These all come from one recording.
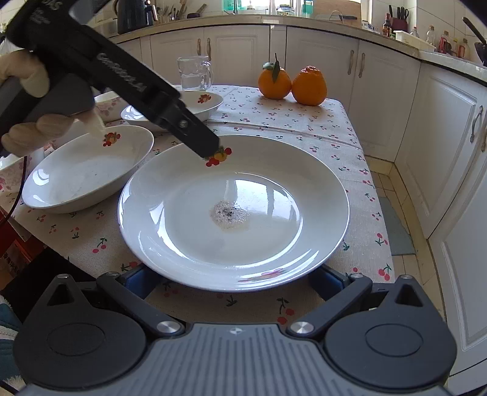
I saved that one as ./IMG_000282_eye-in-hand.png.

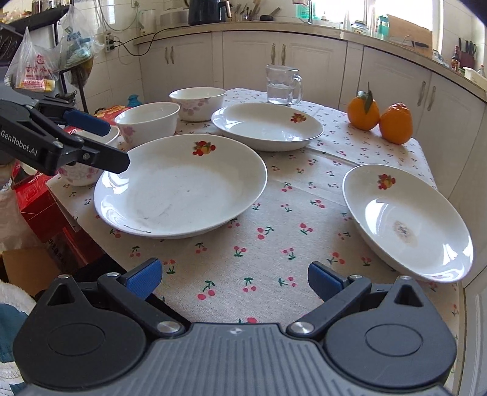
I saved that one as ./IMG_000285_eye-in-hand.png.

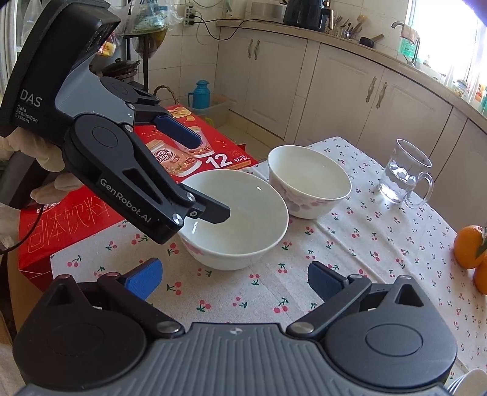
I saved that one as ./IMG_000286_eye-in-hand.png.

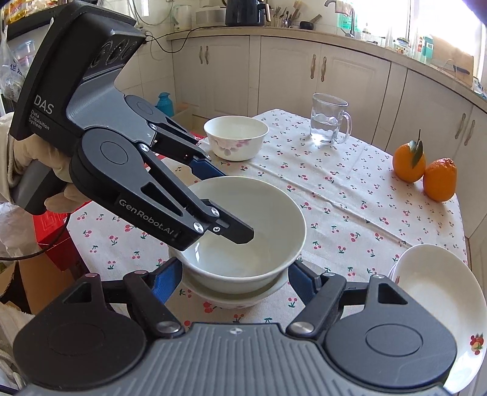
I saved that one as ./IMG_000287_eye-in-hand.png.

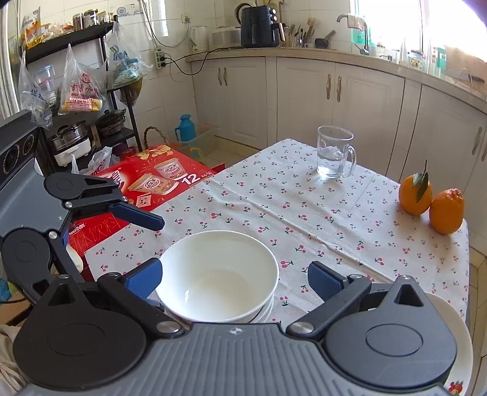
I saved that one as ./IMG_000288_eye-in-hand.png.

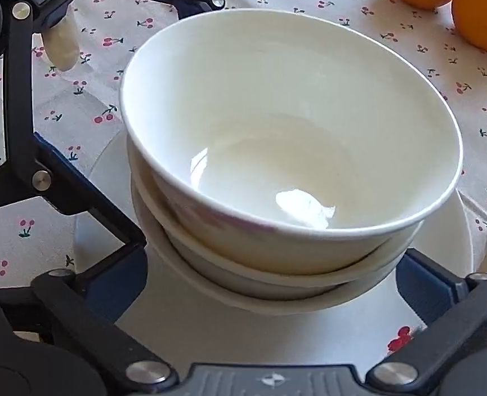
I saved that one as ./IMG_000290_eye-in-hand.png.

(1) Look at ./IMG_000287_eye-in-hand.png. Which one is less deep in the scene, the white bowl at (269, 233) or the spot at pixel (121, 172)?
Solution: the spot at pixel (121, 172)
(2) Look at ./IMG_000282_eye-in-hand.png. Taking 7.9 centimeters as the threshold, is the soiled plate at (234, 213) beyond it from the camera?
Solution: yes
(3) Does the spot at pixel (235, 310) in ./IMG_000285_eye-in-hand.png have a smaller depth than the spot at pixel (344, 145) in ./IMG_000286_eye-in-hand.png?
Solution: yes
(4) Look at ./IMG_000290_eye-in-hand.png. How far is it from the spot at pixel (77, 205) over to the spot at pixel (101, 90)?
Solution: around 16.4 centimeters
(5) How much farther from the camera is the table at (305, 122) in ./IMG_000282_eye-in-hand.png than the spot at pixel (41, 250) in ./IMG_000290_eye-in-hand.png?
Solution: 15.1 centimeters
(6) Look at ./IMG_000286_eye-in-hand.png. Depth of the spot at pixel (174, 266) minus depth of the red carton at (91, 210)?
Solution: around -6.6 centimeters
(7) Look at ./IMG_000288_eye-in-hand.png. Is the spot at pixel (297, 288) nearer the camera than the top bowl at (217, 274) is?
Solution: no
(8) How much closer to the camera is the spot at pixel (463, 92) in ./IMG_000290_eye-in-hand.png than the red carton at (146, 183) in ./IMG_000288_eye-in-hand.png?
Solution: 24.3 centimeters
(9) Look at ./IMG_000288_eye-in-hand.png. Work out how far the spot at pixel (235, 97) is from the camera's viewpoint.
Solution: around 150.1 centimeters
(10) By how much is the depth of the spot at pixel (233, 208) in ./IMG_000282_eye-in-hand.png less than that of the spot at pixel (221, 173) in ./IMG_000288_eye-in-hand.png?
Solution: 30.9 centimeters
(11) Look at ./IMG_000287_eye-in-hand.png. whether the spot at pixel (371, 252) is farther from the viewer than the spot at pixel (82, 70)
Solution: yes
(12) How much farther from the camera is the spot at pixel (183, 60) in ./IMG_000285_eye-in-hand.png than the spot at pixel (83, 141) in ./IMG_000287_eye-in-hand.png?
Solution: 124.7 centimeters
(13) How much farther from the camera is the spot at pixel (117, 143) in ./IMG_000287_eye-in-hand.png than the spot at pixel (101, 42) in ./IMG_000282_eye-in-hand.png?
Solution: 3.7 centimeters
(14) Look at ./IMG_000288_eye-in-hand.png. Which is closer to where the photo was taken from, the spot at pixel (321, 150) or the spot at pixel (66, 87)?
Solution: the spot at pixel (321, 150)
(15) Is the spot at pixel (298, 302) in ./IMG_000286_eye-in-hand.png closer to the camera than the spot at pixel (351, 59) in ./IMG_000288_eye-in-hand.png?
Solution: yes
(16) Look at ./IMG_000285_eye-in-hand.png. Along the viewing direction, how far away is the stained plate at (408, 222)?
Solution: around 20.9 centimeters
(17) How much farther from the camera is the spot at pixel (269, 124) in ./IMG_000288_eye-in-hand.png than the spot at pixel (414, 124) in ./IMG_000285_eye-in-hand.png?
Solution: 58.6 centimeters
